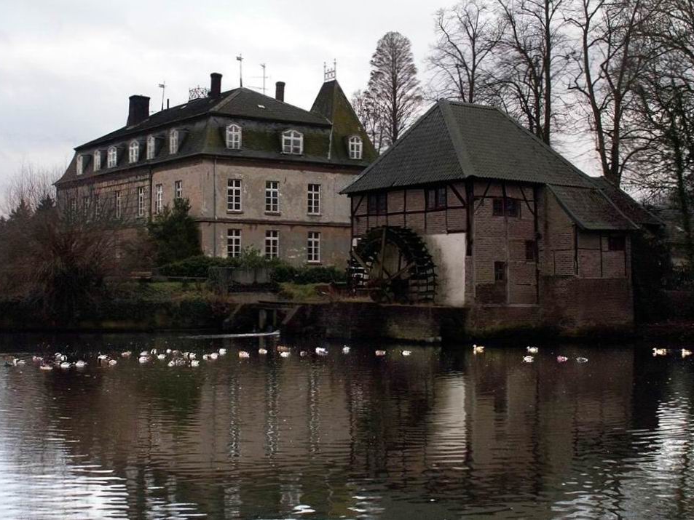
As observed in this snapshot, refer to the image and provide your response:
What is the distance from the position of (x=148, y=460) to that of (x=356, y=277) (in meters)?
21.3

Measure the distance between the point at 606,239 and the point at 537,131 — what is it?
325 inches

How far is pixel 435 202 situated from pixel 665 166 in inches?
284

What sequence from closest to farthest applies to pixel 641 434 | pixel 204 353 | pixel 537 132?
pixel 641 434, pixel 204 353, pixel 537 132

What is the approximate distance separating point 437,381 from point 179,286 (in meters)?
18.6

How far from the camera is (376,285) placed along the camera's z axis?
100.0 ft

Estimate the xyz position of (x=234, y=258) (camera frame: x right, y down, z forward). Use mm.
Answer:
(-4765, -62, 38849)

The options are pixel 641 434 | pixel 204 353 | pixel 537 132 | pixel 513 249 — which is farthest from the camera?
pixel 537 132

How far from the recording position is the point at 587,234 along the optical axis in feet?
96.8

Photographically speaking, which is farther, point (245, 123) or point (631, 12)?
point (245, 123)

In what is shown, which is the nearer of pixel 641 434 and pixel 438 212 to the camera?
pixel 641 434

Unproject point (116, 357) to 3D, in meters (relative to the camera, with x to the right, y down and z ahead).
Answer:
(-5.96, 2.53, 23.69)

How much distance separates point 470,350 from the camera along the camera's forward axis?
25.9m

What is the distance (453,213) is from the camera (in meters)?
29.2

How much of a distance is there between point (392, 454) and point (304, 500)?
2382 millimetres

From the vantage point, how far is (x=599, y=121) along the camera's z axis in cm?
3402

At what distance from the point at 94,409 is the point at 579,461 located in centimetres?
775

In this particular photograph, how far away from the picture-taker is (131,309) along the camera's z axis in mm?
33509

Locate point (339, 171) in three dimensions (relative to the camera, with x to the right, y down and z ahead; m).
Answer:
(-0.35, -4.31, 44.38)

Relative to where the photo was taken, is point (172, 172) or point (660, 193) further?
point (172, 172)

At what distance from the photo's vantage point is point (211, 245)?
40663 mm

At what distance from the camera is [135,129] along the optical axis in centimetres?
4808

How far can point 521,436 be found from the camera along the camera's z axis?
12.3m
